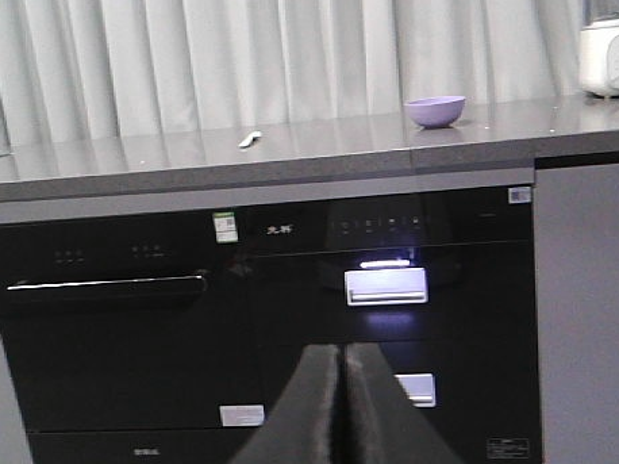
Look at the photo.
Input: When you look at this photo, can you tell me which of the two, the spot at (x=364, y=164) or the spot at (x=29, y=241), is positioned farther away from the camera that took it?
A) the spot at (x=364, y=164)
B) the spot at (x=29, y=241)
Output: B)
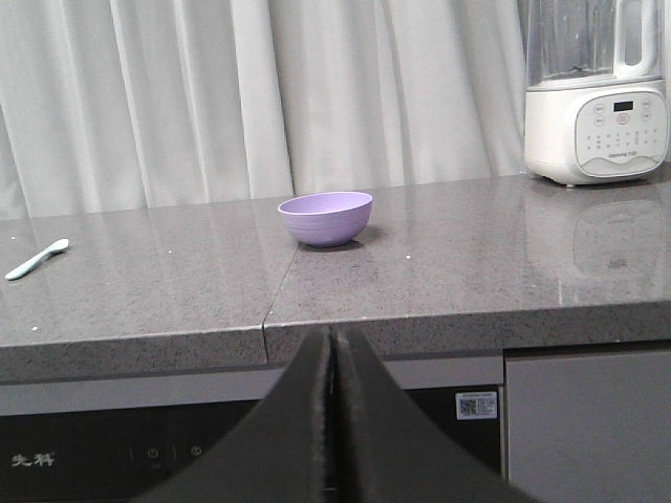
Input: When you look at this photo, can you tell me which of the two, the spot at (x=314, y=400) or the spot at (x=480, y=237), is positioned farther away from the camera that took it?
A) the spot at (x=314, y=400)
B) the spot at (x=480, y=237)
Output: B)
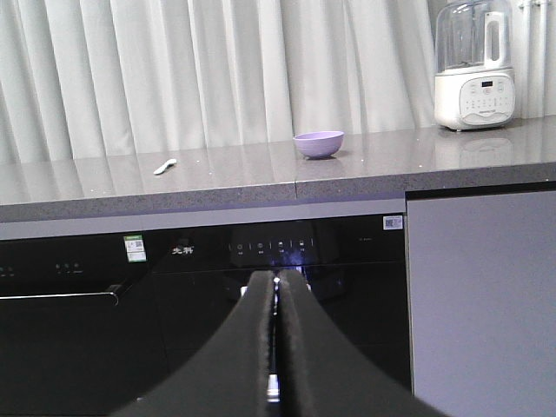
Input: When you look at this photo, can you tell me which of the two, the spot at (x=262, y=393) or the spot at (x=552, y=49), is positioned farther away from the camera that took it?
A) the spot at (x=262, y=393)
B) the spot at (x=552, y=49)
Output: B)
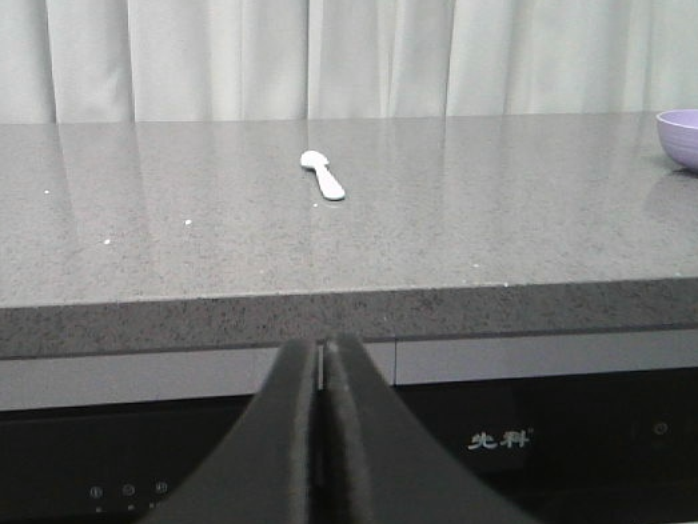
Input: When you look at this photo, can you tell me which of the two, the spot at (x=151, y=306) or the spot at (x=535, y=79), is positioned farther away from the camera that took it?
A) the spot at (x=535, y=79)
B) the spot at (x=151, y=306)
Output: A)
